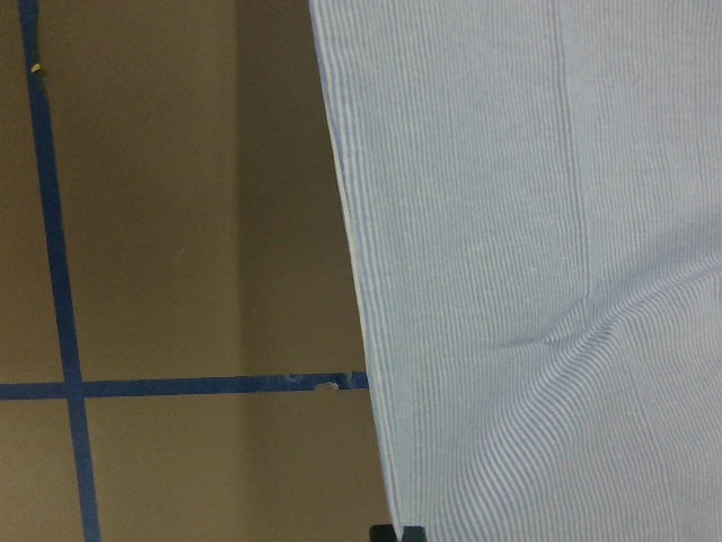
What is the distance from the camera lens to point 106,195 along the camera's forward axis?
27.8cm

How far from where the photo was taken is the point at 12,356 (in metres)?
0.293

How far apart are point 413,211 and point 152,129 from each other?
0.142 metres

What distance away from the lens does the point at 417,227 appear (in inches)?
9.72

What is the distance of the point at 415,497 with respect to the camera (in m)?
0.198

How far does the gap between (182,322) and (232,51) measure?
146 mm

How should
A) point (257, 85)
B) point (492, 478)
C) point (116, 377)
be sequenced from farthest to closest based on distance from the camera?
point (116, 377) → point (257, 85) → point (492, 478)

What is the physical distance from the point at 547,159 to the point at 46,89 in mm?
258

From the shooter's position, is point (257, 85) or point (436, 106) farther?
point (257, 85)

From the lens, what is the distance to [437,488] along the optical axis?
0.208m

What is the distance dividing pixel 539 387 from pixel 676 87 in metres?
0.169

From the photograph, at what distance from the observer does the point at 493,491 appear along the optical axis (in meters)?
0.221

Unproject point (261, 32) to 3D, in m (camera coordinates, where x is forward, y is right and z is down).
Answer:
(0.264, -0.050, -0.122)

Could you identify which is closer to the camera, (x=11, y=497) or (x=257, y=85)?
(x=257, y=85)

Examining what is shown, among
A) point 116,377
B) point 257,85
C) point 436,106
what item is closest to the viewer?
point 436,106

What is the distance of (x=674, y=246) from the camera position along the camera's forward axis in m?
0.280

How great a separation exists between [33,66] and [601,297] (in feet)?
1.037

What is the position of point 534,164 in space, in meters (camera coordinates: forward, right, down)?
(0.265, 0.087, -0.055)

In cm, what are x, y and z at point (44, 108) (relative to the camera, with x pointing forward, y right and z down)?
(26.8, -16.3, -8.5)

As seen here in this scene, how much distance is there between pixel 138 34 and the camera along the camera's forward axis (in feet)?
0.862

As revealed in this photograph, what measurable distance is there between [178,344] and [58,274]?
2.92 inches

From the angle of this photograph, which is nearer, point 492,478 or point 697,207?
point 492,478

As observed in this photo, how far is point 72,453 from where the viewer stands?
304 millimetres
